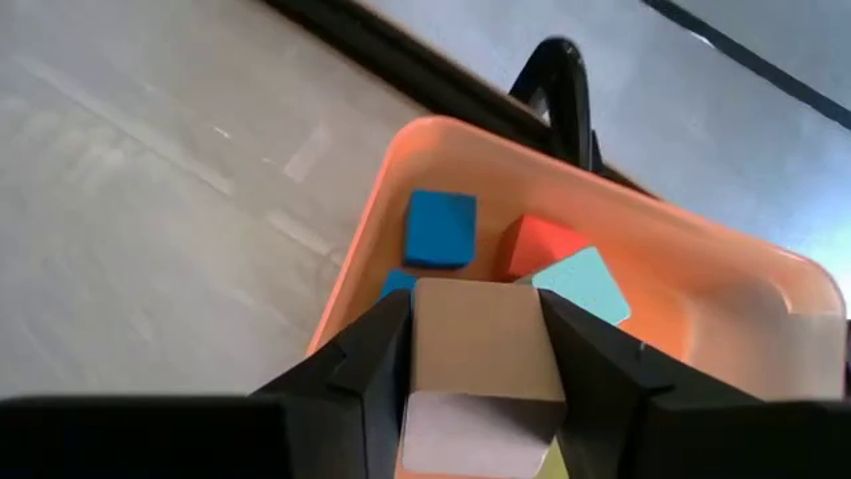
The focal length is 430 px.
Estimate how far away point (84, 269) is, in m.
0.20
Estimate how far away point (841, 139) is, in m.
1.39
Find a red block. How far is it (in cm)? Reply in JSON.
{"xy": [539, 241], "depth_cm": 19.9}
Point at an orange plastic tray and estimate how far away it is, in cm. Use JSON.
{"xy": [737, 305], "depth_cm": 21.6}
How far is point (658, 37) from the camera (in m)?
1.39
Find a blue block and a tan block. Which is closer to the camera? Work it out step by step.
Blue block: at (442, 212), depth ≈ 19.5 cm
Tan block: at (486, 401), depth ≈ 7.6 cm
Compare the depths: 7.6 < 19.5
Closer: tan block
